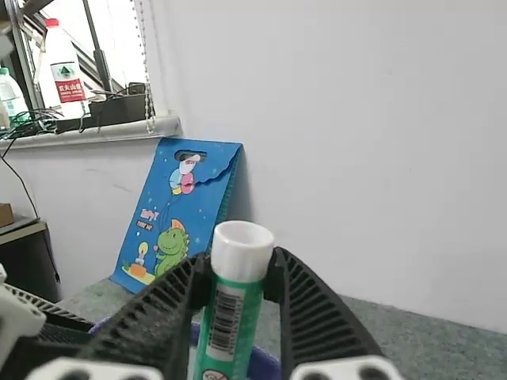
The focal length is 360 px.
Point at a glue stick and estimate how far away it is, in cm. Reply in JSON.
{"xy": [242, 248], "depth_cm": 10.9}
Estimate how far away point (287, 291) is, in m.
0.10
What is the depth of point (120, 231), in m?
0.80
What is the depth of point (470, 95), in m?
0.36
